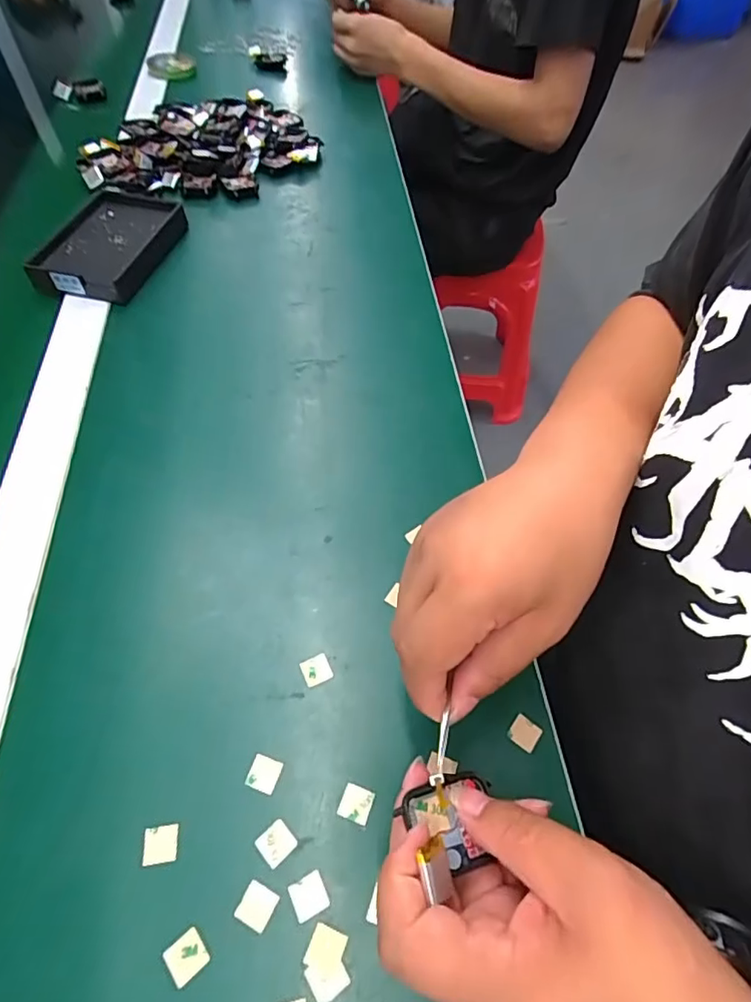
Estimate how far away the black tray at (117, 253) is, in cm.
50.4
